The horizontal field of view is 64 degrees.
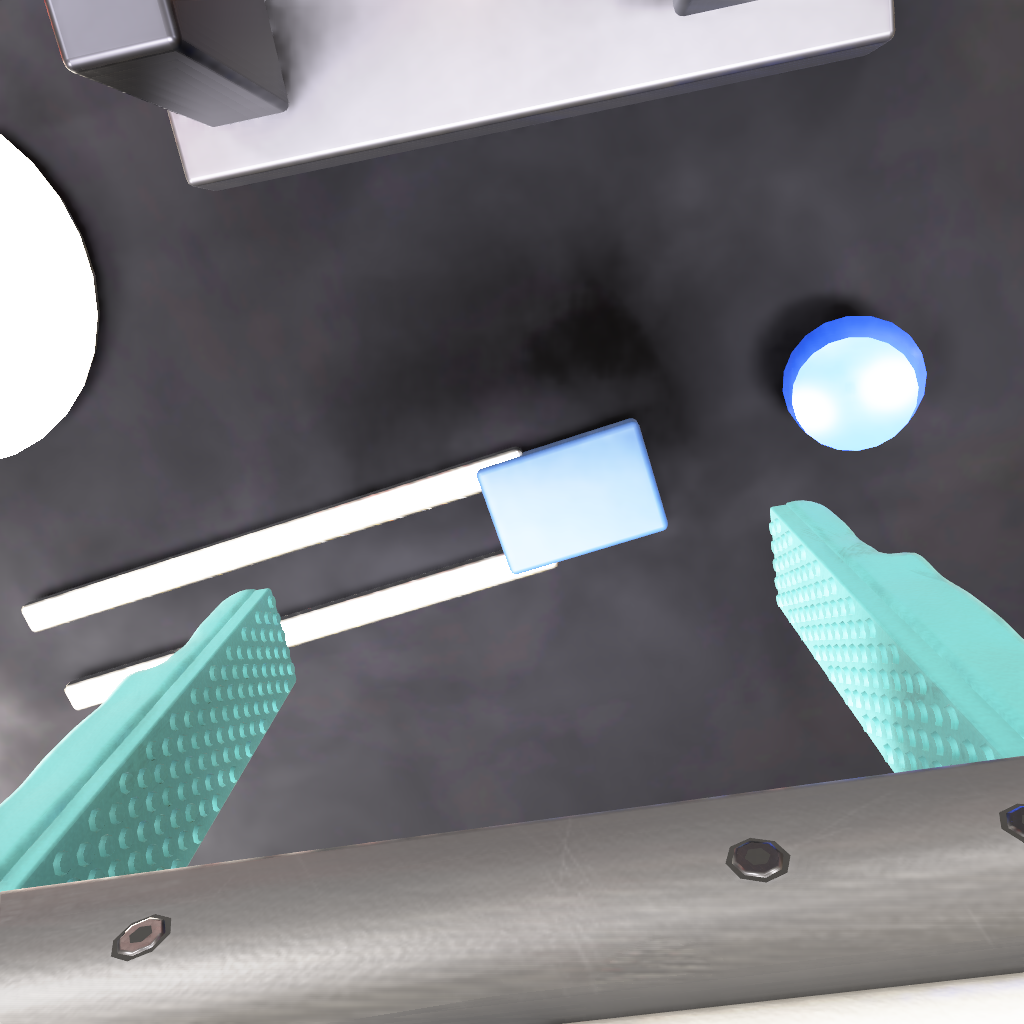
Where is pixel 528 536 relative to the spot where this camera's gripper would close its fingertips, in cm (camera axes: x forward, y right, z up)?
(6.4, 0.2, 1.2)

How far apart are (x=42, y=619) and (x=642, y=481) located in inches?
7.69

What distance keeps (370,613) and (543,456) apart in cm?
7.5

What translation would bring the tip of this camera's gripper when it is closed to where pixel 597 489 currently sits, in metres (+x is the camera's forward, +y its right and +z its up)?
(0.058, 0.023, 0.026)

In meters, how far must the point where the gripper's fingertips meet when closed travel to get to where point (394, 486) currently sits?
0.080

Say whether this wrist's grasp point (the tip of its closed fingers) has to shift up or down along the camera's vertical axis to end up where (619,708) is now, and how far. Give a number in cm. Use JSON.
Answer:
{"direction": "down", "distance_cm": 4.6}

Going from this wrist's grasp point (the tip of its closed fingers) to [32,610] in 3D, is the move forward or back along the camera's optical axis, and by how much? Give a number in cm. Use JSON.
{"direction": "forward", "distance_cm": 7.9}

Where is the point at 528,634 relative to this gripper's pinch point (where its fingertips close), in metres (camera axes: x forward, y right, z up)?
(0.082, 0.003, -0.021)

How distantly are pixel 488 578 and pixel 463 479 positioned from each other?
32 millimetres

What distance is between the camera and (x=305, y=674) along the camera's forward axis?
0.274m

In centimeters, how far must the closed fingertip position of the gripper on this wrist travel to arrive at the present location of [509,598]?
7.9

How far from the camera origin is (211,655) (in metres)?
0.153

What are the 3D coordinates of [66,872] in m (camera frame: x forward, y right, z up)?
(0.104, -0.056, -0.045)

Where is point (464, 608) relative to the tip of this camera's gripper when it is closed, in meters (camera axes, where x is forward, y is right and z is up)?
(0.080, -0.018, -0.012)

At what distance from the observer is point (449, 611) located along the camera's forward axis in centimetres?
26.5

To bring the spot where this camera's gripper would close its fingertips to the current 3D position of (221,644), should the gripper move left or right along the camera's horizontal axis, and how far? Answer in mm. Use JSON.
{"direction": "left", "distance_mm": 58}

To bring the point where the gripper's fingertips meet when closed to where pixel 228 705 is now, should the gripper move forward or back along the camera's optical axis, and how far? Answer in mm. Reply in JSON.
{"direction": "back", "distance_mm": 29}

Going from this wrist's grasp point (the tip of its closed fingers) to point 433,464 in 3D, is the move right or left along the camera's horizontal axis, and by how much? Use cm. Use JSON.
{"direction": "left", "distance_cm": 2.6}

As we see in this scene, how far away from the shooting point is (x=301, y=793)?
28.8cm

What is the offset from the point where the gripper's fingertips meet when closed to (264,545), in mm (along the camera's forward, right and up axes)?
(70, -79, 9)
